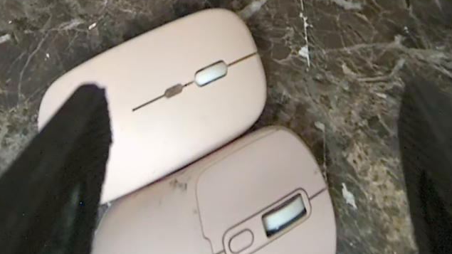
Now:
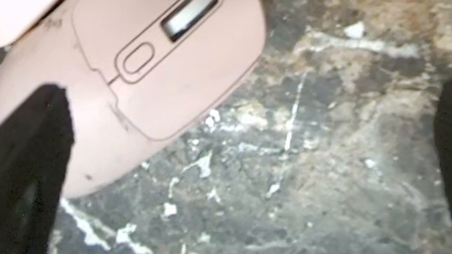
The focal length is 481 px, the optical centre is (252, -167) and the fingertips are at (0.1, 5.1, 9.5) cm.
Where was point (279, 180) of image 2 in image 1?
out of view
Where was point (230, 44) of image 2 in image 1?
out of view
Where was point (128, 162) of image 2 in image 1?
out of view
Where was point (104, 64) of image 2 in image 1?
[214, 236]
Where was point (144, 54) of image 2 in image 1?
[246, 239]
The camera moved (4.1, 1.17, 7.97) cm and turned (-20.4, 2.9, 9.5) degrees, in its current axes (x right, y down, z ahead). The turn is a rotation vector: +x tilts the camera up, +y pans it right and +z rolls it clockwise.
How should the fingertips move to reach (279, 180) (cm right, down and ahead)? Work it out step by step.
In image 1: out of view, so can't triangulate
Depth ≈ 18.1 cm
Right of the camera ≈ 1.0 cm
Down from the camera ≈ 12.2 cm
Offset = (right, down, depth) - fingertips = (1.0, 12.2, 18.1) - (0.1, 5.1, 9.5) = (0.9, 7.1, 8.6) cm
Is that point where the fingertips would close? no
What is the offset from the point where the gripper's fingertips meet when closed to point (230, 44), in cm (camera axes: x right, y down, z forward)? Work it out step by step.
In image 1: out of view, so can't triangulate
Depth ≈ 16.0 cm
Right of the camera ≈ -0.8 cm
Down from the camera ≈ 6.6 cm
Offset = (right, down, depth) - fingertips = (-0.8, 6.6, 16.0) - (0.1, 5.1, 9.5) = (-0.9, 1.5, 6.5) cm
Is that point where the fingertips would close? no
